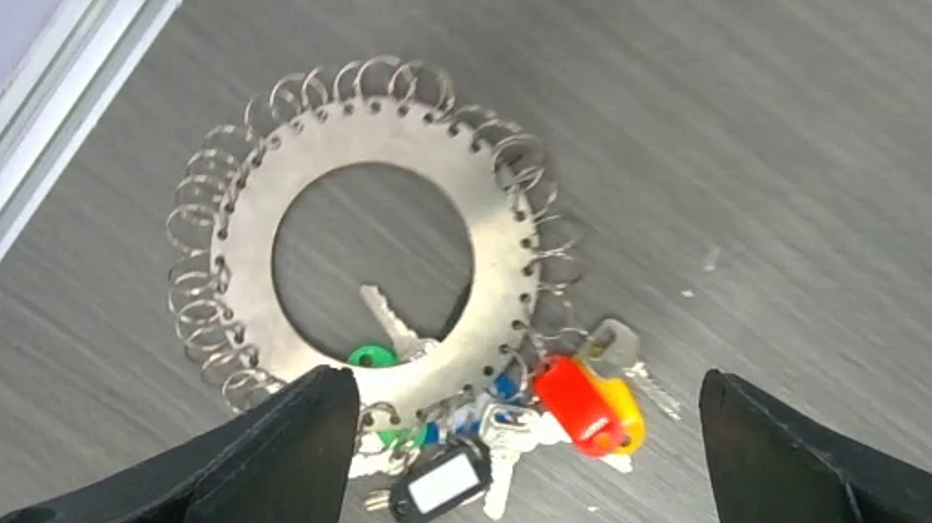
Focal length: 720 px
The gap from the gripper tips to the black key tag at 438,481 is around 17.2cm.
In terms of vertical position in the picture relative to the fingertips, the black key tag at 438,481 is further down.
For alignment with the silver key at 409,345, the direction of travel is left.
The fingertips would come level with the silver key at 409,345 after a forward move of 10.0cm.
